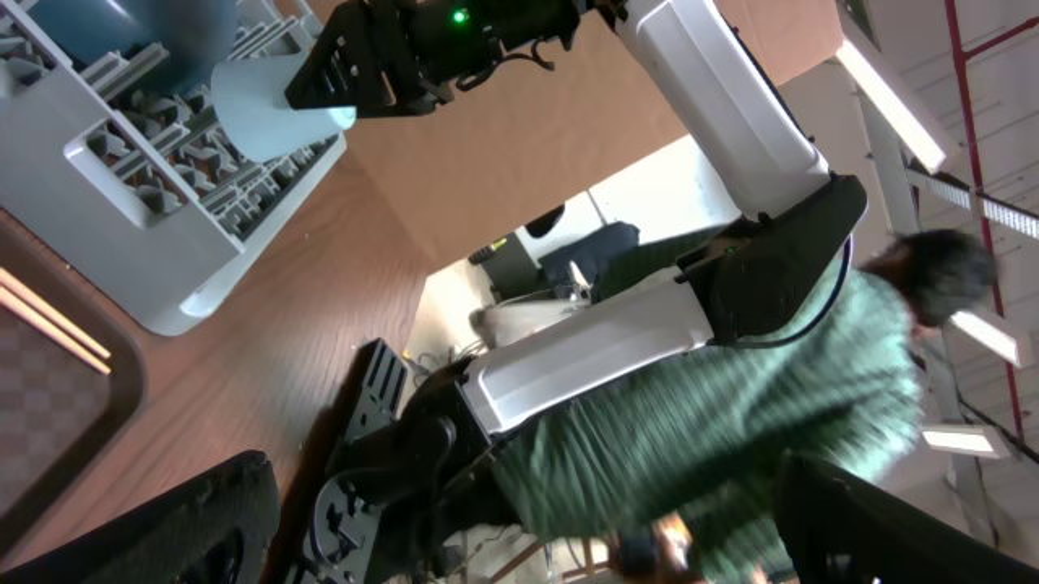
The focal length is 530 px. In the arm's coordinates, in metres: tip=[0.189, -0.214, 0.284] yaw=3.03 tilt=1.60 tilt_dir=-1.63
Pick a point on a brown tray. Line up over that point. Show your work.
Brown tray: pixel (67, 404)
Going straight down, the gripper lands: below the image
Offset right in the image ~ -0.039 m
Offset up in the image ~ 0.183 m
Image right, in the arm's axes = (cos(yaw), sin(yaw)) = (cos(3.03), sin(3.03)) = (-0.994, 0.111)
Image up, in the arm's axes = (-sin(yaw), cos(yaw)) = (-0.111, -0.994)
Move = offset right * image right + offset up * image up = -0.039 * (-0.994, 0.111) + 0.183 * (-0.111, -0.994) = (0.018, -0.186) m
Goal = tip + move = (0.189, -0.214) + (0.018, -0.186) = (0.207, -0.400) m
Length of the move = sqrt(0.018**2 + (-0.186)**2) = 0.187 m
Already lined up (within 0.02 m)? 0.187 >= 0.02, so no
